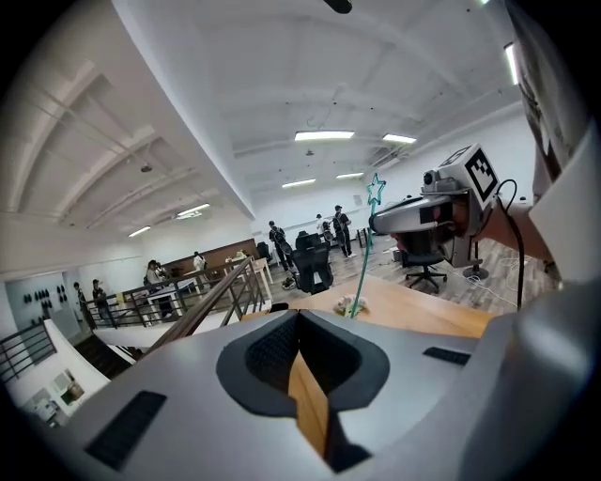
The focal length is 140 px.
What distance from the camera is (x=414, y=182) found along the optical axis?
385.1 cm

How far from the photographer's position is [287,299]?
2.67 meters

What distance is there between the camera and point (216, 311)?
7.804ft

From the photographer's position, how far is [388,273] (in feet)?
7.72

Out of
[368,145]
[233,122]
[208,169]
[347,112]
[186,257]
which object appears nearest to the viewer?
[208,169]

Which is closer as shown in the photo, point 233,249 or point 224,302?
point 224,302

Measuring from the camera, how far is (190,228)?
477.1cm

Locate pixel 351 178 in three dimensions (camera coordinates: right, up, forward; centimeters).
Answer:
(228.5, 270.0, 568.9)

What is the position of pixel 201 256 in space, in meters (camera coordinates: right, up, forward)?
(-3.594, -0.598, 4.587)

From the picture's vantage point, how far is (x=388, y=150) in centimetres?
402.8

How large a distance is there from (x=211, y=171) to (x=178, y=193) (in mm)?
3414

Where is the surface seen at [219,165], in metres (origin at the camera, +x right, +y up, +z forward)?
(-0.941, 0.883, 1.424)

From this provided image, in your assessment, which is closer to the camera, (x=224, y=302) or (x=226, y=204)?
(x=224, y=302)

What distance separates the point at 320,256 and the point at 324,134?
2110 mm

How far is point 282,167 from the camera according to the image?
419.8 centimetres

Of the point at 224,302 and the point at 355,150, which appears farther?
the point at 355,150

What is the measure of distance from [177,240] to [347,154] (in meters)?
7.13

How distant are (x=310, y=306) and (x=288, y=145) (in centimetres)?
355.7

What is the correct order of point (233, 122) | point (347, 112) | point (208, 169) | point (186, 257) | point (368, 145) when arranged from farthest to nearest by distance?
1. point (186, 257)
2. point (368, 145)
3. point (347, 112)
4. point (233, 122)
5. point (208, 169)

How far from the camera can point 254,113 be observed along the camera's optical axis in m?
2.00

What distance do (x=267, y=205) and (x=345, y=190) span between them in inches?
130.89

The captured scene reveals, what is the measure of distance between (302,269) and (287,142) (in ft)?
9.76

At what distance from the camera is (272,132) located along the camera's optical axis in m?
2.66
